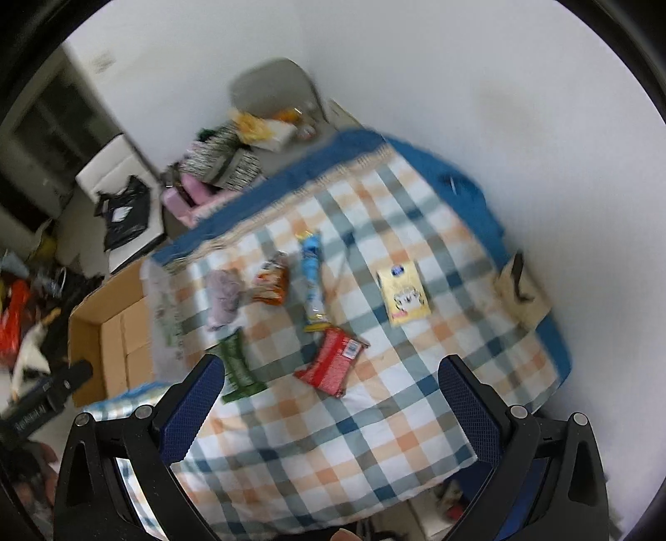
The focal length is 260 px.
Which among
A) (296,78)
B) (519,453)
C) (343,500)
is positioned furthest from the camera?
(296,78)

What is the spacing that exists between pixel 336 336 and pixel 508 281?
0.323 meters

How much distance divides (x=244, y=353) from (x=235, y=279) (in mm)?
141

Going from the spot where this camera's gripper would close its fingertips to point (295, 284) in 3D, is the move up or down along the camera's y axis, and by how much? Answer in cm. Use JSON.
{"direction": "up", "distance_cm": 3.4}

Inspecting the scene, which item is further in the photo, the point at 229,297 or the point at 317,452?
the point at 229,297

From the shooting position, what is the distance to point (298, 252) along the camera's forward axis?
0.460 meters

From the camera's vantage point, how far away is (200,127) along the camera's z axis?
3.359 ft

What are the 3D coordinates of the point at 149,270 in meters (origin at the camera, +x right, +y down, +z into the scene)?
(-0.340, -0.023, 0.394)

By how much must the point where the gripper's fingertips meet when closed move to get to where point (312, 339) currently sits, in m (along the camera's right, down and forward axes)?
(-0.030, 0.055, 0.277)

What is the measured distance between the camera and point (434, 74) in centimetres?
35.7

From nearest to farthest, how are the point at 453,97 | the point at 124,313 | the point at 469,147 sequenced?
the point at 453,97
the point at 469,147
the point at 124,313

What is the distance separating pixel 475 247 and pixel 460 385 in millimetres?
399

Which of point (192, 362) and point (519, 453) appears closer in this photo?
point (519, 453)

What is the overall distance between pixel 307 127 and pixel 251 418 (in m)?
1.119

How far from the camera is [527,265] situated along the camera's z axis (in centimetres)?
39.4

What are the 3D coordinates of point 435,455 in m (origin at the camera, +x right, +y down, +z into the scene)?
(0.167, 0.278, 0.317)

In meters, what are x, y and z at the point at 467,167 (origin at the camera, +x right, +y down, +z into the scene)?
(0.286, -0.240, 0.444)

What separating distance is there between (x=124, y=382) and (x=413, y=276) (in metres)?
0.647

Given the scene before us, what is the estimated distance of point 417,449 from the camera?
1.071 feet

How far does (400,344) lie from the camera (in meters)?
0.398

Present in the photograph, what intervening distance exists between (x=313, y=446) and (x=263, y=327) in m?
0.217

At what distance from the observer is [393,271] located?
1.313ft

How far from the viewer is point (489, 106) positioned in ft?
0.956

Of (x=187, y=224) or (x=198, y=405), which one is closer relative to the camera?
(x=198, y=405)

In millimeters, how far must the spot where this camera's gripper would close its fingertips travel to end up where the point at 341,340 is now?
265

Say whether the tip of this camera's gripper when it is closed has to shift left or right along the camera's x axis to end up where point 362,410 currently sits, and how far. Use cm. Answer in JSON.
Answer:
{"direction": "right", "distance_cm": 4.8}

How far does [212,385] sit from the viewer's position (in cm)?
9.6
